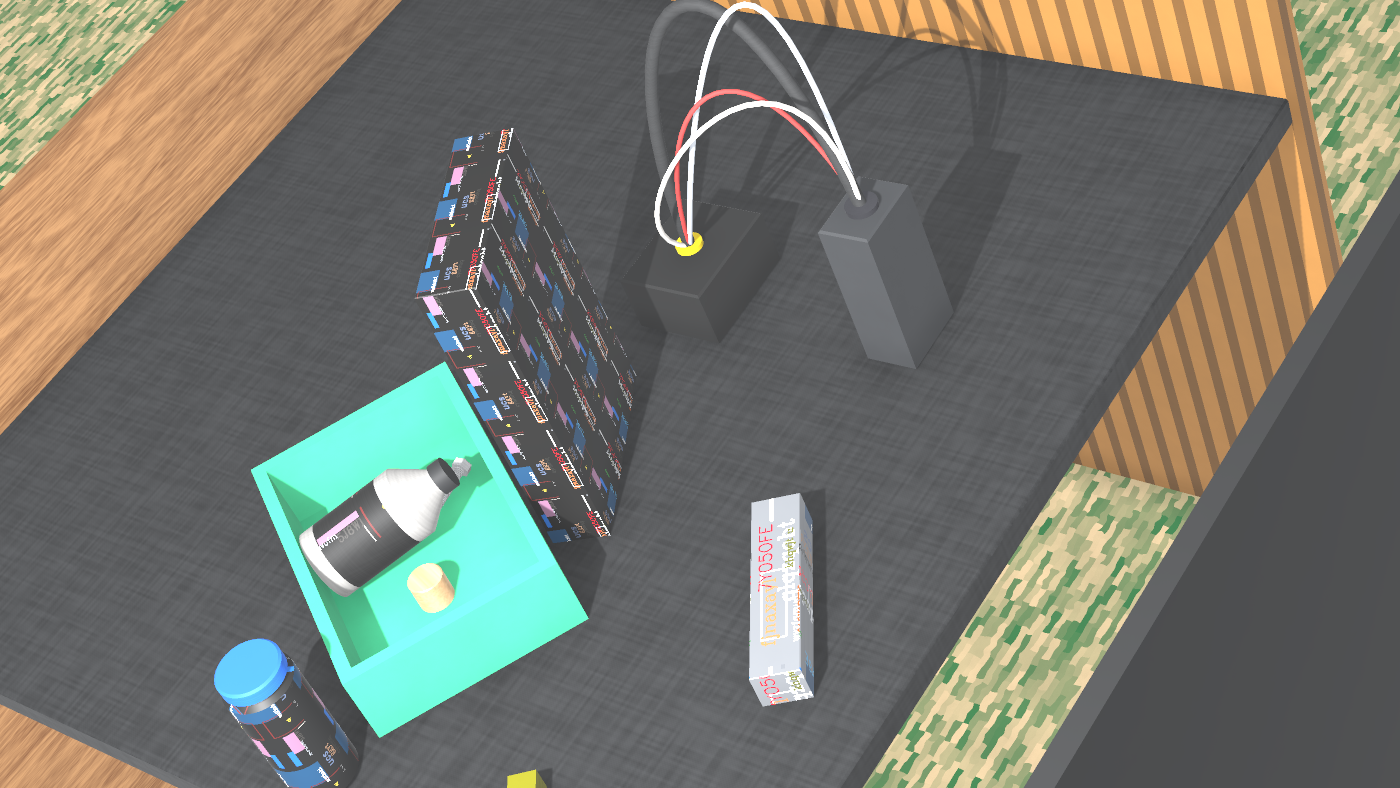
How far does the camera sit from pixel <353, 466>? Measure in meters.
2.26 meters
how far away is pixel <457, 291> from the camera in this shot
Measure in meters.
1.94 meters
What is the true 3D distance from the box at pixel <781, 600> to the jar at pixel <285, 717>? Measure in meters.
0.40 meters
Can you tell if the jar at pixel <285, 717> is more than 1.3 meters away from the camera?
yep
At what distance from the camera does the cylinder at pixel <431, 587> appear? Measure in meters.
2.12 meters
